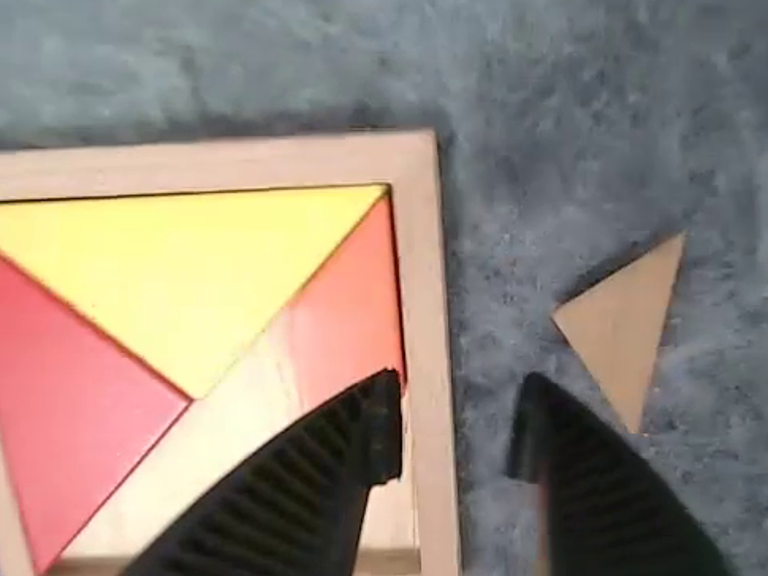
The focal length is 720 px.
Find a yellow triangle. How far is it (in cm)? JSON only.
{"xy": [179, 258], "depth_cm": 17.0}
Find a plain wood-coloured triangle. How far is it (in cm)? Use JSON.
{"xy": [626, 328], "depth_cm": 16.8}
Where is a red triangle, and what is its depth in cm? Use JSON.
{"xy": [53, 385], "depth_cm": 18.2}
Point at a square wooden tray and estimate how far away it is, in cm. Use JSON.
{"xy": [436, 298], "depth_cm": 17.1}
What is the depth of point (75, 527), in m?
0.195
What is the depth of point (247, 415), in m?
0.185
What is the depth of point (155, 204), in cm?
16.5
